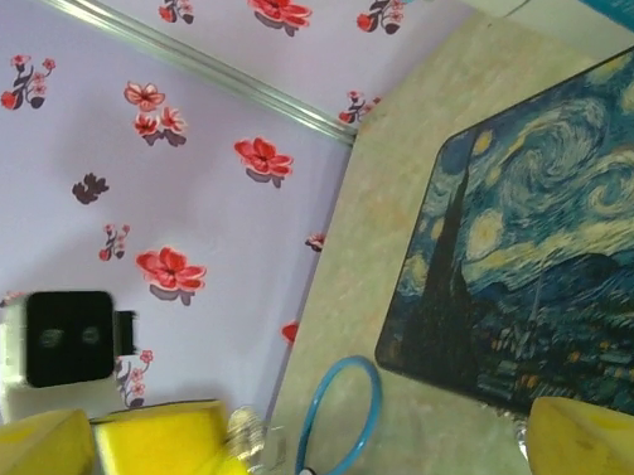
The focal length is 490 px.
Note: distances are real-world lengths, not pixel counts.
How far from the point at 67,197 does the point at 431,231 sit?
660 millimetres

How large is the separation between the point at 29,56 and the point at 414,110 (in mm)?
648

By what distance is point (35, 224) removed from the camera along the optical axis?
2.480 feet

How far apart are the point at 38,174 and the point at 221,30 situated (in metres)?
0.39

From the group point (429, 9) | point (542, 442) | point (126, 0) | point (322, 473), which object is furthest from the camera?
point (126, 0)

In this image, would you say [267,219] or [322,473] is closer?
[322,473]

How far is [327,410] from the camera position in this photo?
58.2cm

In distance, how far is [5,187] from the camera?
0.75 m

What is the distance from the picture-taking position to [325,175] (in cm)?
97.5

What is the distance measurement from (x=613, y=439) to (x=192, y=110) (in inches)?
35.86

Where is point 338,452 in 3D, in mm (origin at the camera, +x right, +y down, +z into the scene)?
(22, 227, 517)

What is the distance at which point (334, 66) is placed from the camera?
0.84 metres

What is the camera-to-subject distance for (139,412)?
6.38 inches

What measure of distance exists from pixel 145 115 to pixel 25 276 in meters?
0.34

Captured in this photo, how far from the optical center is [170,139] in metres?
0.87

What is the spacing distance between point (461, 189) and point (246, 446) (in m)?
0.23

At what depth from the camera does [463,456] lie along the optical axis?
13.85 inches

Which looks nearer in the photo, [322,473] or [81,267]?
[322,473]

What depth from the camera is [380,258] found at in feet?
2.01

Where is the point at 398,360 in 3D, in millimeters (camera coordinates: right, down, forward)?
(52, 79, 316)

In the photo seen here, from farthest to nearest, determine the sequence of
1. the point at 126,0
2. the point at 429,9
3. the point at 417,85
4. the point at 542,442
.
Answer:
1. the point at 126,0
2. the point at 417,85
3. the point at 429,9
4. the point at 542,442

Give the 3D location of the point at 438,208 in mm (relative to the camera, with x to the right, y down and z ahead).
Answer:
(84, -20, 346)

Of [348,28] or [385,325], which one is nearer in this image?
[385,325]
